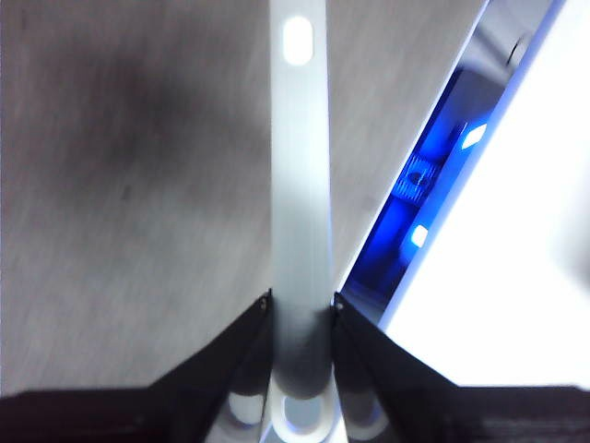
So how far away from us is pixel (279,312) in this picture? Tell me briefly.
Looks like 11.7 centimetres.
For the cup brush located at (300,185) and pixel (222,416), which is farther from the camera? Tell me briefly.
The cup brush located at (300,185) is the farther one.
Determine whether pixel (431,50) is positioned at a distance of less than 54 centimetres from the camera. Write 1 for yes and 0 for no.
1
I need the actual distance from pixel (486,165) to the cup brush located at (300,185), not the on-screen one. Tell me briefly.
It's about 19.5 centimetres.
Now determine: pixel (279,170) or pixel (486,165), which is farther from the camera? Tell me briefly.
Pixel (486,165) is deeper.
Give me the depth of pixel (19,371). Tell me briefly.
About 28.2 centimetres from the camera.
